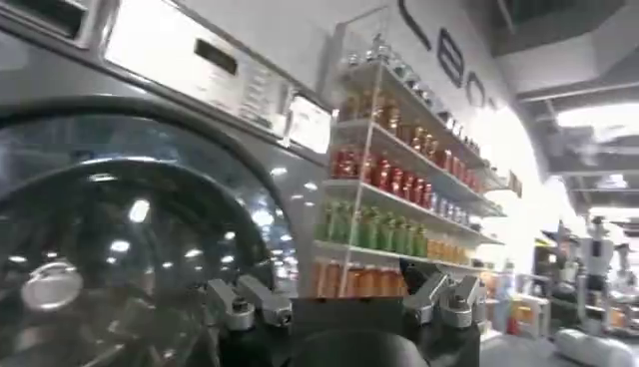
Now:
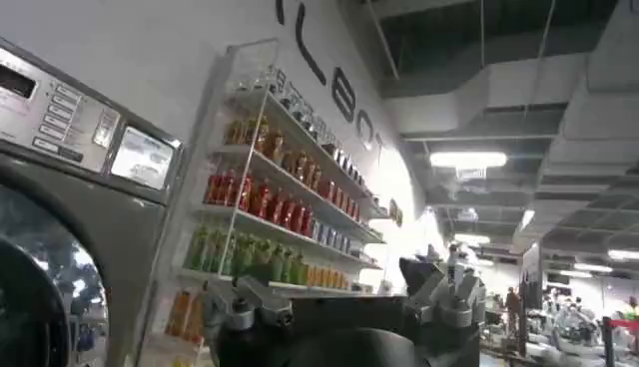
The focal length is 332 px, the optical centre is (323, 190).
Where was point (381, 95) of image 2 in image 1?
[492, 53]
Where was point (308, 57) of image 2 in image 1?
[411, 23]
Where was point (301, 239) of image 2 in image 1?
[421, 212]
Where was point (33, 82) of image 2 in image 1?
[236, 61]
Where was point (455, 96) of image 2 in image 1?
[592, 38]
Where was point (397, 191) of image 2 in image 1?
[516, 160]
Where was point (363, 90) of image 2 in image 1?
[472, 49]
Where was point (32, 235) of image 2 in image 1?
[244, 192]
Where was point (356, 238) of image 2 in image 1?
[475, 211]
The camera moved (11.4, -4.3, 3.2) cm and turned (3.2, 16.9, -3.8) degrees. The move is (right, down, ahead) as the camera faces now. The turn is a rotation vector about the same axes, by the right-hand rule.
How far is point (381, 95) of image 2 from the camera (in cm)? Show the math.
Same point in image 1: (492, 53)
Lens distortion: small
Without the rotation = (492, 53) rotated by (-3.2, -16.9, 3.8) degrees = (387, 93)
Disparity in x = 387 - 381 = 6 px, too small to triangulate
Depth ≈ 479.9 cm
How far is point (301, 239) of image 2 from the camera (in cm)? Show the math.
Same point in image 1: (421, 212)
Lens distortion: small
Without the rotation = (421, 212) rotated by (-3.2, -16.9, 3.8) degrees = (318, 233)
Disparity in x = 318 - 301 = 17 px
Pixels from centre = 318 - 323 = -5 px
Depth = (focal length · move right - pixels from centre · move ahead) / disparity = (332 · 11.4 - (-5) · 3.2) / 17 = (3784.8 - (-16)) / 17 = 3800.8 / 17 = 223.6 cm
